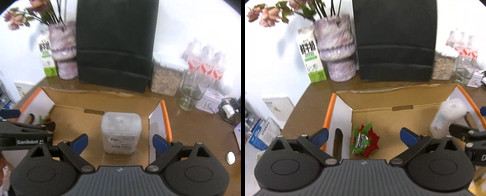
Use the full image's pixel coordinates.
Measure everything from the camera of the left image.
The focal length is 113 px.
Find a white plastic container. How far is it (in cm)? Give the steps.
Position in the image: (121, 132)
Edges: (101, 132), (140, 134)
Span in pixels = sqrt((140 - 101)^2 + (134 - 132)^2) = 39 px
Actual span ≈ 6.2 cm
Depth = focal length * actual span / span in pixels = 113 * 6.2 / 39 = 18.0 cm
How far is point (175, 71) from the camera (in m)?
0.306
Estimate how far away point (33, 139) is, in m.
0.103
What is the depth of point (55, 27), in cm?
26.2
